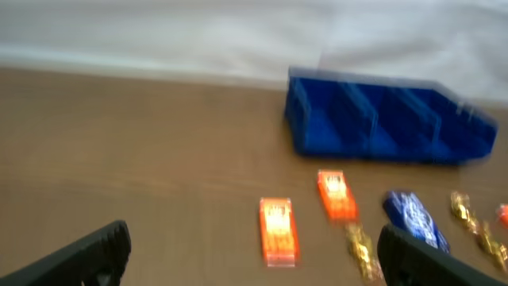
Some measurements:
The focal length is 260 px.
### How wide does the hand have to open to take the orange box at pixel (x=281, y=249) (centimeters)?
3.8 cm

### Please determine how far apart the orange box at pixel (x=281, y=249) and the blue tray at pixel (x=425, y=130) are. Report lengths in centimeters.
29.3 cm

